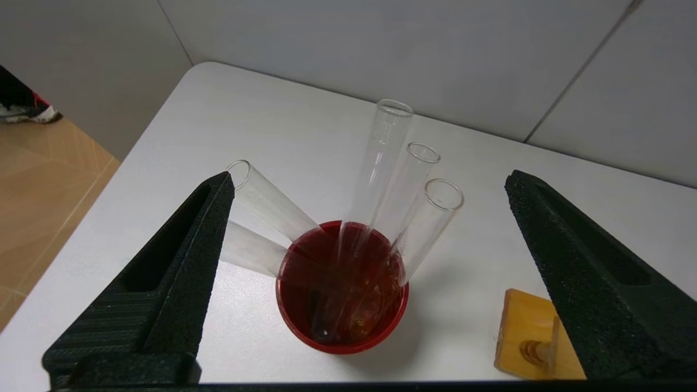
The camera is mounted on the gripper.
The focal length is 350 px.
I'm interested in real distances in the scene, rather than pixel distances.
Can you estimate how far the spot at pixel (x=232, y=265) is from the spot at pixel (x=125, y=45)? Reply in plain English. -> 35.0 centimeters or so.
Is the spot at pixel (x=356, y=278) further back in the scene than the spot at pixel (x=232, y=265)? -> No
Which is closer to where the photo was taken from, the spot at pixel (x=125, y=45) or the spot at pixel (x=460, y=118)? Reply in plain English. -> The spot at pixel (x=460, y=118) is in front.
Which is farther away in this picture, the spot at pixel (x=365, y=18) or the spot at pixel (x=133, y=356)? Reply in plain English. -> the spot at pixel (x=365, y=18)
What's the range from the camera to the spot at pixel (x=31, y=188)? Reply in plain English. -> Roughly 123.0 centimeters from the viewpoint.
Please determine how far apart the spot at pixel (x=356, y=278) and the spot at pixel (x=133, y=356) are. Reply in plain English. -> It's about 19.5 centimeters.
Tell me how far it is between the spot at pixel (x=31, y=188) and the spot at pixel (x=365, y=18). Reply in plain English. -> Straight line: 146.2 centimeters.
